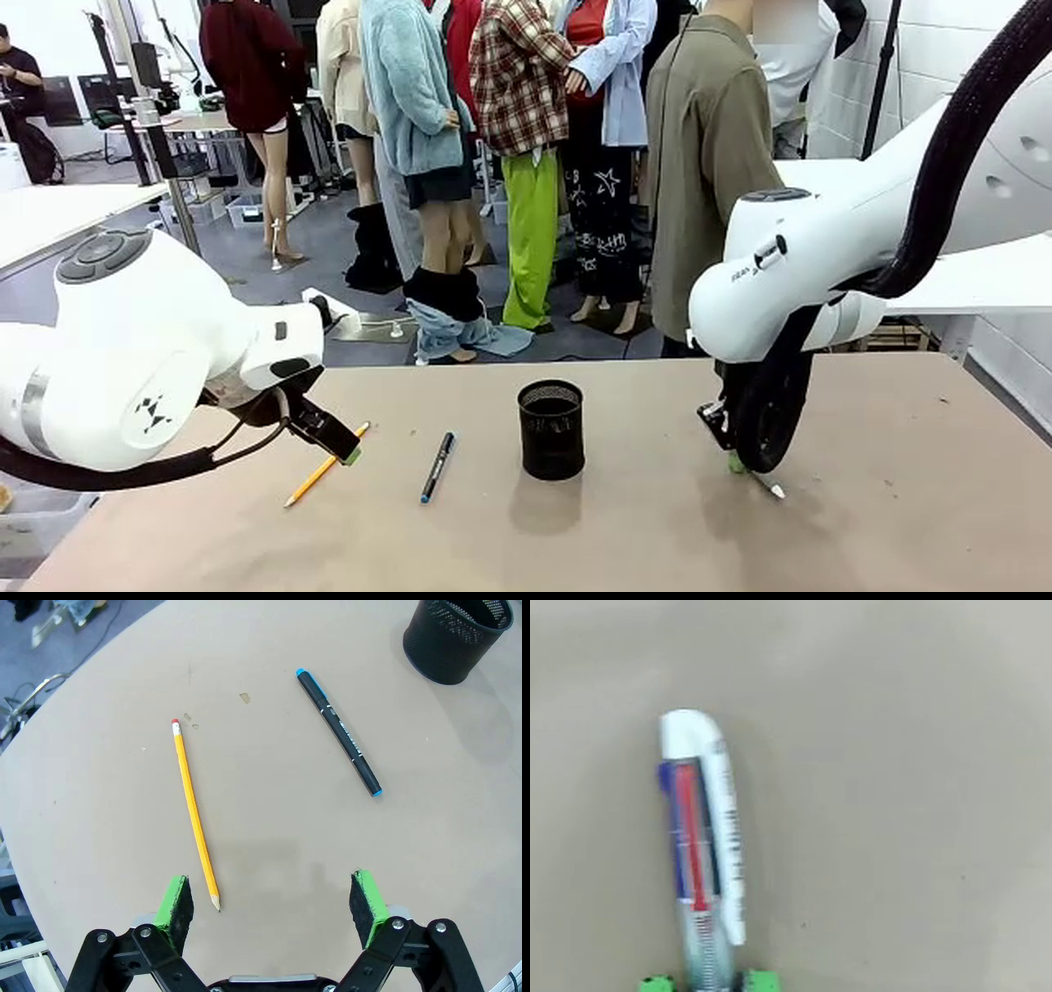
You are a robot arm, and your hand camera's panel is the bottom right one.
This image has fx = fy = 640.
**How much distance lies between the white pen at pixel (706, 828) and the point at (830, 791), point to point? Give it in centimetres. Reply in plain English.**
A straight line from the white pen at pixel (706, 828) to the point at (830, 791) would be 2.7cm long.

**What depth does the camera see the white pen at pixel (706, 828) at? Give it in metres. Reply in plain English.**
The estimated depth of the white pen at pixel (706, 828) from the camera is 0.125m.

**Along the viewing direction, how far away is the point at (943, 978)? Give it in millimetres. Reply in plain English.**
The range from the camera to the point at (943, 978) is 151mm.

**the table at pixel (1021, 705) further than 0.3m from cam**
No.

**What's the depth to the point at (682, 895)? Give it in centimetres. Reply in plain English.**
The distance between the lens and the point at (682, 895) is 12.9cm.

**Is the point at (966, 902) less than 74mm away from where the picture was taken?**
No.

